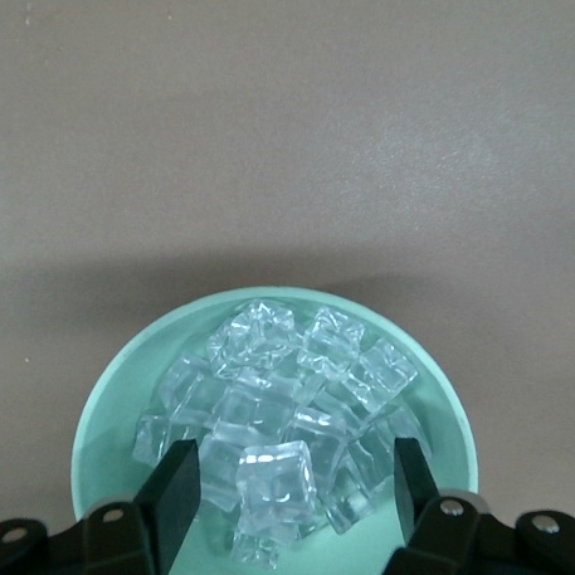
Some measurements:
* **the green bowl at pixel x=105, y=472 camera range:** 16.9 cm
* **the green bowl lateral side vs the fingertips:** left
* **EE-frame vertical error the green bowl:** down 0.7 cm
